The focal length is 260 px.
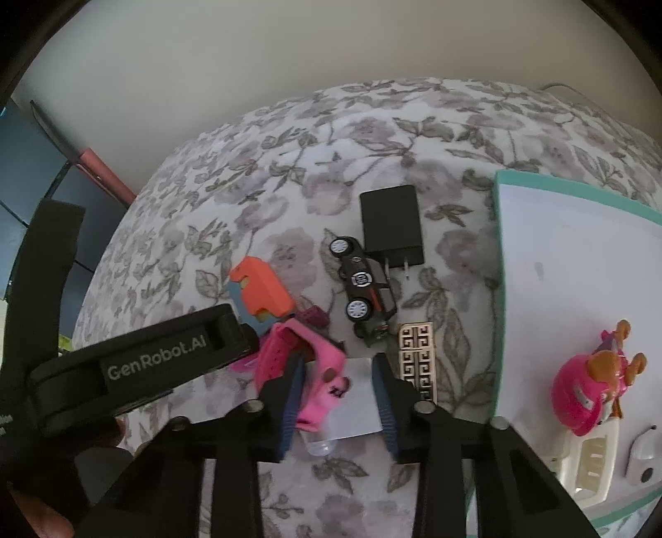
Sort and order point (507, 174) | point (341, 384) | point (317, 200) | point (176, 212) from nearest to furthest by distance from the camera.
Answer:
1. point (341, 384)
2. point (507, 174)
3. point (317, 200)
4. point (176, 212)

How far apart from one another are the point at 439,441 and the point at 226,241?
10.54 inches

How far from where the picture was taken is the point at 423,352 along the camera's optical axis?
13.1 cm

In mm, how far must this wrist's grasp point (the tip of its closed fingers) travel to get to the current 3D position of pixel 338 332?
42

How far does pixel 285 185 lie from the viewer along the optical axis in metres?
0.262

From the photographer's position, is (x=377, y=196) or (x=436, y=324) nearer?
(x=436, y=324)

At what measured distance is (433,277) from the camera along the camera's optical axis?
162 millimetres

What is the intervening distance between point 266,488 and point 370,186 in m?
0.262

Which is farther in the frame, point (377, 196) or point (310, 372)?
point (377, 196)

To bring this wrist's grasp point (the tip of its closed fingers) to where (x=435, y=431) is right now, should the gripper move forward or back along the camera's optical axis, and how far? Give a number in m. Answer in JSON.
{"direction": "back", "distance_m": 0.064}

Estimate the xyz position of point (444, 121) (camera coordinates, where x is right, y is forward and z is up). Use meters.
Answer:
(0.124, 0.223, 0.194)

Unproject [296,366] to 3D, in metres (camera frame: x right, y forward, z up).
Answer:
(-0.017, 0.106, -0.032)

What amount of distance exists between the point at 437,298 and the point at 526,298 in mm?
62

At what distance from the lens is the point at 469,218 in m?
0.169

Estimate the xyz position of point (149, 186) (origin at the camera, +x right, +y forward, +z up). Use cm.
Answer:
(-53.5, 54.4, 30.5)

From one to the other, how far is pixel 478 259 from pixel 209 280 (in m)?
0.245

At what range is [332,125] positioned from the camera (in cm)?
28.5

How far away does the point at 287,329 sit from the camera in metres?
0.145

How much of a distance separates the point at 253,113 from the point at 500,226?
21.89 inches

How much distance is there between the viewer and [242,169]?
0.324m

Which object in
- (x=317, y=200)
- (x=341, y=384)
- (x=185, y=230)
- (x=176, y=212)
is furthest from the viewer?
(x=176, y=212)

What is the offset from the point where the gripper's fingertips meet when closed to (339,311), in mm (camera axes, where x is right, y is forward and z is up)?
(2, 47, 23)

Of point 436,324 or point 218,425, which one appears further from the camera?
point 436,324

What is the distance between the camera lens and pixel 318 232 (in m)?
0.214

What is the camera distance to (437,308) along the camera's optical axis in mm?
153

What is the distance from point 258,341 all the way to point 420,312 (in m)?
0.104

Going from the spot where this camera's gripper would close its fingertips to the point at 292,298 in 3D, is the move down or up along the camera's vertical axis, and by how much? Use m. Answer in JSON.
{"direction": "up", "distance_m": 0.032}
